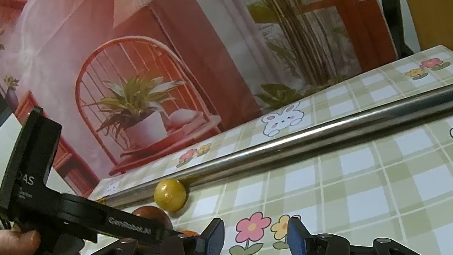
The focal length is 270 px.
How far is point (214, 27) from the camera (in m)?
0.580
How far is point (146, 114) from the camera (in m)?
0.729
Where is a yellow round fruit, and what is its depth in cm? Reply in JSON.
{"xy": [171, 196], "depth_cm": 35.9}
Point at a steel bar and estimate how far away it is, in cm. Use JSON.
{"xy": [362, 125], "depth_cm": 28.2}
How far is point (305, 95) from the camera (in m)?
0.668
